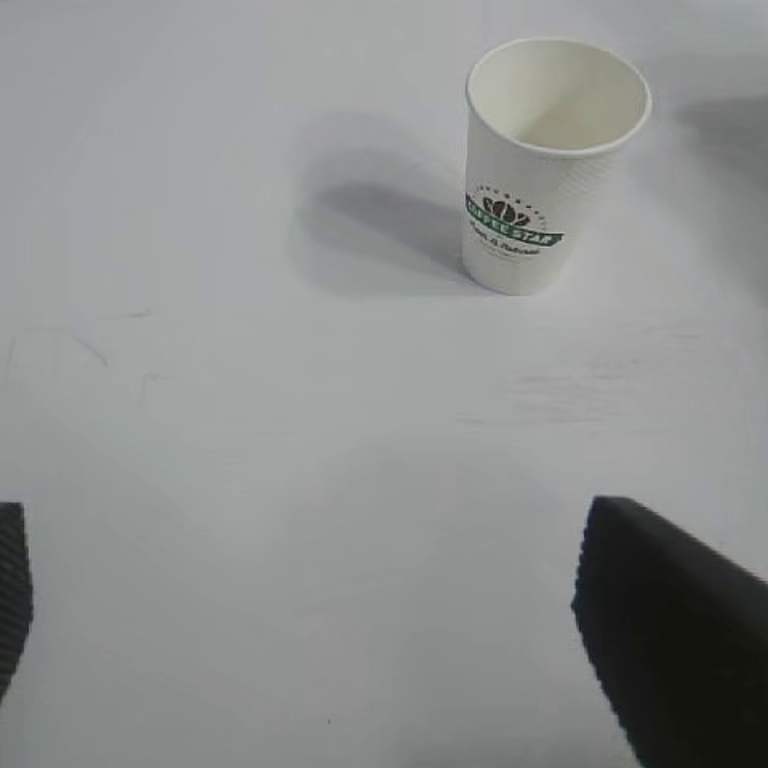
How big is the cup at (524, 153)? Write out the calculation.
Actual size ≈ 13.2 cm
Endpoints: (462, 263), (588, 43)
Apparent size = √((588 − 462)² + (263 − 43)²) = 254 px
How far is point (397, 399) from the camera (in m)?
0.44
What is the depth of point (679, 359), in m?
0.45
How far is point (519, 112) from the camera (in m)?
0.46
